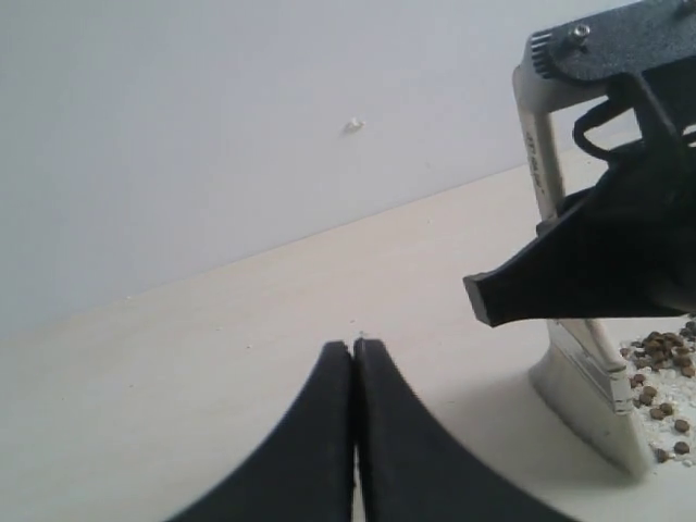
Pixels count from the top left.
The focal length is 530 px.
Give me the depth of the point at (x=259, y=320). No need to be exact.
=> 555 millimetres
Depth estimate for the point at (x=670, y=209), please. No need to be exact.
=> 178 millimetres
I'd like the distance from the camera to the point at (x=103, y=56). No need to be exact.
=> 558 millimetres
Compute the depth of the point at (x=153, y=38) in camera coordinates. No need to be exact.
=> 560 millimetres
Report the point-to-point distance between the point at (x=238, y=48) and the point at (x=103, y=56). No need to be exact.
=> 137 millimetres
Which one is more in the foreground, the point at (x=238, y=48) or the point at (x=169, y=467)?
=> the point at (x=169, y=467)
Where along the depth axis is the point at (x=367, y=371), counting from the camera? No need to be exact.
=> 99 millimetres
